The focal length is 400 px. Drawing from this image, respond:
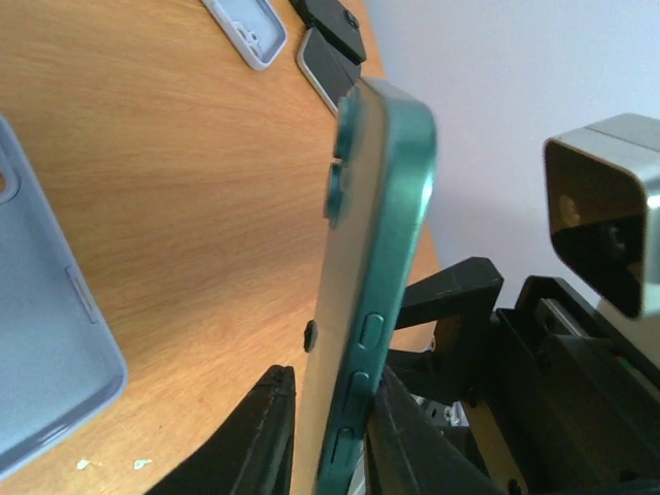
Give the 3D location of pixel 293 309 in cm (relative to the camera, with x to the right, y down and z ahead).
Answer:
(-2.8, 5.4, 33.7)

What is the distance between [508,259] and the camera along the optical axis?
2.103 feet

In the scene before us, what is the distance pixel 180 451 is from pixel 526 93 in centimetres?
62.6

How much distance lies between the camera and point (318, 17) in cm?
45.7

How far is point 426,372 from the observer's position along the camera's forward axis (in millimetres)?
172

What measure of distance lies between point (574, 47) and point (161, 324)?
633 mm

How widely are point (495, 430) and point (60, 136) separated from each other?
247 mm

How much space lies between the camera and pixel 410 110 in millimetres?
66

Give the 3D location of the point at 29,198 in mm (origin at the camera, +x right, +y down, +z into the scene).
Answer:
(-142, -22, 191)

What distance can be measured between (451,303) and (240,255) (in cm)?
18.6

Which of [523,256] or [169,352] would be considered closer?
[169,352]

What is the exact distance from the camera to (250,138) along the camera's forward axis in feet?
1.11

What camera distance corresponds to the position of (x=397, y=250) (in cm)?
6.7

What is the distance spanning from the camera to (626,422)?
9.6 cm

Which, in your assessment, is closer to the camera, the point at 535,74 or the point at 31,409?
the point at 31,409

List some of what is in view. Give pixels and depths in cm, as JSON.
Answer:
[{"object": "phone", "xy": [370, 258], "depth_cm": 6.8}, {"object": "case", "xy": [41, 340], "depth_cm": 18.2}]

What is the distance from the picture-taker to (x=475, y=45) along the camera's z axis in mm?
613

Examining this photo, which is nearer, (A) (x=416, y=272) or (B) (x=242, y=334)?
(B) (x=242, y=334)
